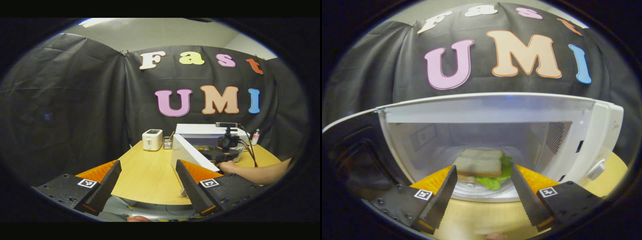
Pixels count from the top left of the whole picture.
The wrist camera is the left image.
Of the wooden table at <146, 180> and the small holder at <167, 142>, the one sitting further away is the small holder.
From where the picture was taken, the white toaster at <152, 139> is about 73.4cm away.
The white toaster at <152, 139> and the point at <154, 184> are 37.3cm apart.
Relative to the camera, the point at <123, 78> sits at a depth of 90.5cm.
In this image, the point at <138, 44> is behind the point at <79, 124> by roughly 29.6cm.
